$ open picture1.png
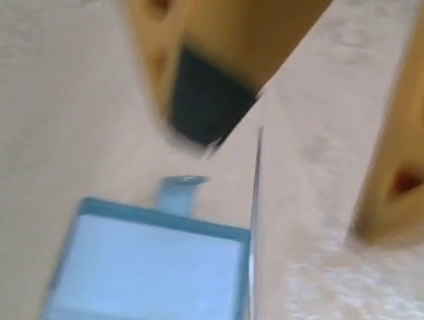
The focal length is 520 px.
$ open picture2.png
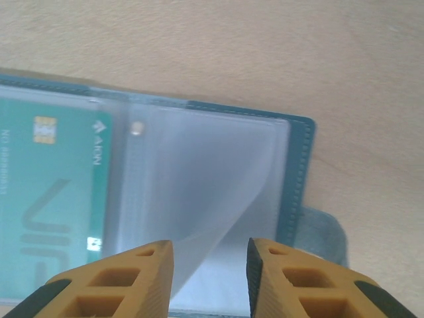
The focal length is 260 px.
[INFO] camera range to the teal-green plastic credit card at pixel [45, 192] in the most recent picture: 11 centimetres
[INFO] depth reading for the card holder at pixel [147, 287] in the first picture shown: 28 centimetres
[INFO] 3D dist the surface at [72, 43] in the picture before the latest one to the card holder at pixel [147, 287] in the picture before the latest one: 20 centimetres
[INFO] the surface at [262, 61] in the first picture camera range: 11 centimetres
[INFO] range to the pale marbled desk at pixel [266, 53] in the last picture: 12 centimetres
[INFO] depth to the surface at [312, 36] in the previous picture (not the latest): 42 centimetres
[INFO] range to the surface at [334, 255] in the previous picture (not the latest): 32 centimetres
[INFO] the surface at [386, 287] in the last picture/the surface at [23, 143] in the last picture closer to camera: the surface at [23, 143] in the last picture
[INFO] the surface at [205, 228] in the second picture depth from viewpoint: 12 centimetres
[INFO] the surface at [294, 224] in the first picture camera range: 32 centimetres
